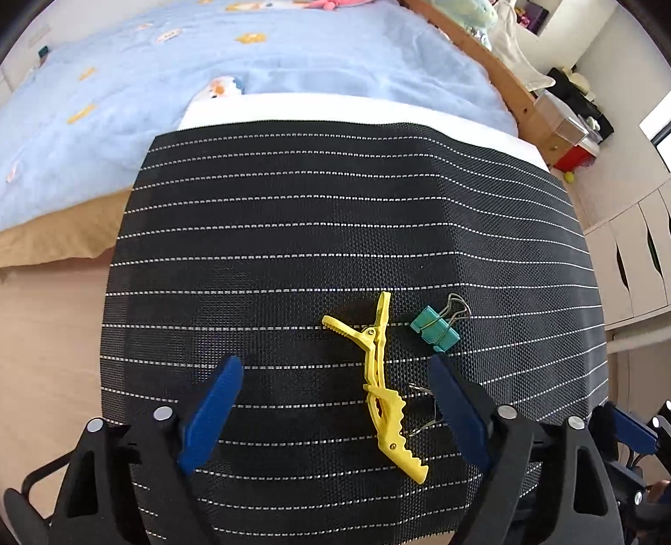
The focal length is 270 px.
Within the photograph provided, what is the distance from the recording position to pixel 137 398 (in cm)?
10.8

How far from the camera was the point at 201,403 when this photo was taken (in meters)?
0.07

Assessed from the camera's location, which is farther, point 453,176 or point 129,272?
point 453,176

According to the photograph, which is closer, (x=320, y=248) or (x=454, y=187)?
(x=320, y=248)

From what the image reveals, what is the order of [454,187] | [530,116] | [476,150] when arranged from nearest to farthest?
1. [454,187]
2. [476,150]
3. [530,116]

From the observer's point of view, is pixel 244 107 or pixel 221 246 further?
pixel 244 107

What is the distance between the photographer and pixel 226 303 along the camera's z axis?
0.13 metres

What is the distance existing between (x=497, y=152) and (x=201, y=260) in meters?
0.27

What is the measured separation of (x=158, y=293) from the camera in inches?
5.12

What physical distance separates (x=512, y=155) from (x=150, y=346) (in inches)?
13.58

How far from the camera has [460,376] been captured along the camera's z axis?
0.272 feet

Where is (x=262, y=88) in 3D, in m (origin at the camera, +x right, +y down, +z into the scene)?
(-0.093, -0.237, 0.277)

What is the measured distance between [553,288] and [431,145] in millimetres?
152

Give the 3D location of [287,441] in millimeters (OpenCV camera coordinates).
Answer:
(-24, 84, 113)

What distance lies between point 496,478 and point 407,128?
0.23 m

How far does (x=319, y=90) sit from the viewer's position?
27.1 centimetres

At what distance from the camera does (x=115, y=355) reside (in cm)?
11.4

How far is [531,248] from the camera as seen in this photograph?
0.572 ft

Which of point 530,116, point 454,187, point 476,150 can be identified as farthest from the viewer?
point 530,116

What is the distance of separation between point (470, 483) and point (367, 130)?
0.848 ft

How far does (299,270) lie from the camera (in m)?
0.14

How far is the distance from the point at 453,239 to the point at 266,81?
309 millimetres

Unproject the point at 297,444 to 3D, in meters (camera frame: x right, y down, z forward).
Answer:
(-0.019, 0.085, 0.113)
